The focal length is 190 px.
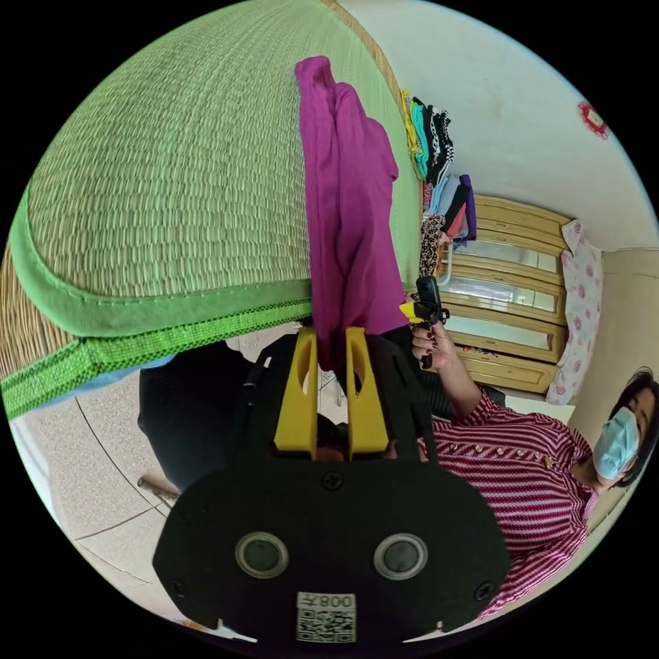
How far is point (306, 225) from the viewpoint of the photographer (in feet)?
0.581

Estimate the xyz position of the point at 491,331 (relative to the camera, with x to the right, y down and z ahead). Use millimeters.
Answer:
(1943, -62, 1897)

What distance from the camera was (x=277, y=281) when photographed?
0.506 ft

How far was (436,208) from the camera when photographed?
133.2cm

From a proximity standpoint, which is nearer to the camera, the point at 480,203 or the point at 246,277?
the point at 246,277

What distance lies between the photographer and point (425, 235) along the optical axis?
132.0 centimetres

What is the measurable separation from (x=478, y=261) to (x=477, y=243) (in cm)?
23.5

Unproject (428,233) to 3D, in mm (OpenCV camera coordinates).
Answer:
(799, -865, 1370)

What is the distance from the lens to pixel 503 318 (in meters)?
1.787

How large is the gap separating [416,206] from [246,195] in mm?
1313

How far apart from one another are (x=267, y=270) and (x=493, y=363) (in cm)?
272.4

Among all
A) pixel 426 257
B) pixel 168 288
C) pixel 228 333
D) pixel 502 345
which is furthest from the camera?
pixel 502 345

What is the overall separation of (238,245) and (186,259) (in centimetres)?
4.0

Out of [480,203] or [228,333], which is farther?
[480,203]

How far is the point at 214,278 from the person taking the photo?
10.8 cm

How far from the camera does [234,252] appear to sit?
11.6 cm

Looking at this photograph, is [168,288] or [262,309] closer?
[168,288]

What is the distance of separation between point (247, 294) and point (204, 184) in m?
0.085

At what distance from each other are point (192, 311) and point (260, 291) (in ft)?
0.182

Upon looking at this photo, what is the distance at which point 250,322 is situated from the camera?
140 millimetres

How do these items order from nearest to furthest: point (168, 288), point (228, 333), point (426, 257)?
point (168, 288) < point (228, 333) < point (426, 257)

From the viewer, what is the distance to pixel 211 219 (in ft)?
0.316

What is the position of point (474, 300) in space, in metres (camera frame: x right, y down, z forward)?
(1.707, -0.432, 1.932)
